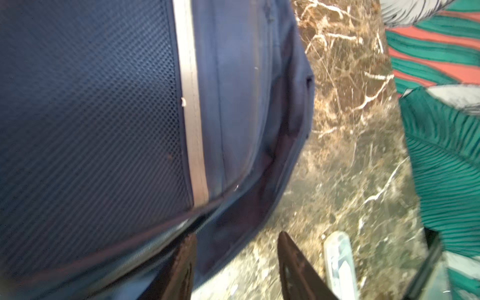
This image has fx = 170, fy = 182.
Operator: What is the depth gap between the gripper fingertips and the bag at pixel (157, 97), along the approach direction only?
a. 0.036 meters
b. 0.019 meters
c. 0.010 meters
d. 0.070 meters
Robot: a
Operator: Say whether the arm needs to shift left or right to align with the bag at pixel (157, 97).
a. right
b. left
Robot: b
